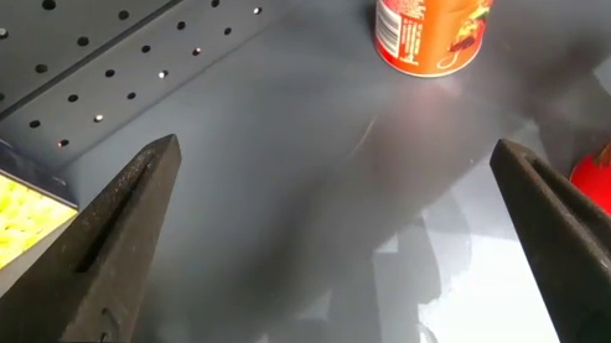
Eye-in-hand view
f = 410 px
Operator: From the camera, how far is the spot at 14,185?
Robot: Approx. 0.192 meters.
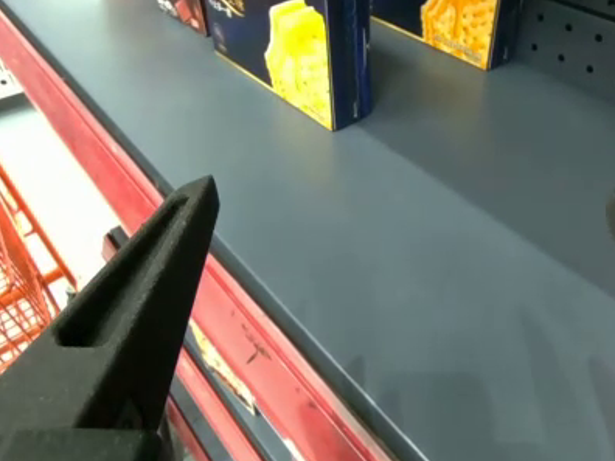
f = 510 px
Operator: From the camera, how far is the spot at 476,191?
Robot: Approx. 0.316 meters.
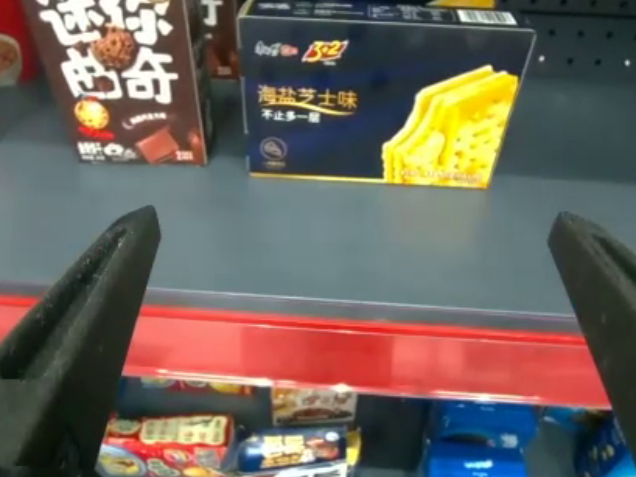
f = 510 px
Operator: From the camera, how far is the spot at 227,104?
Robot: Approx. 0.380 meters.
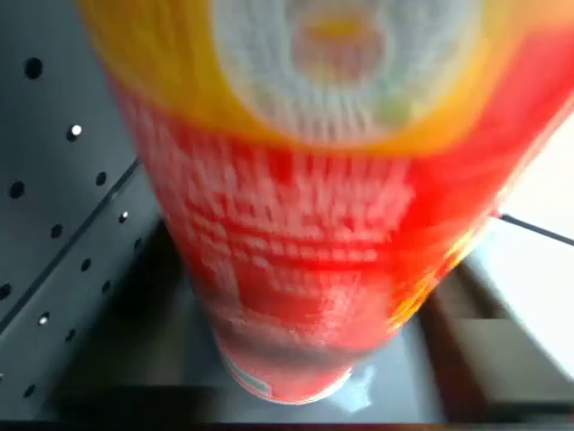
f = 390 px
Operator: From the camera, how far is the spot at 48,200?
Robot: Approx. 0.118 meters.
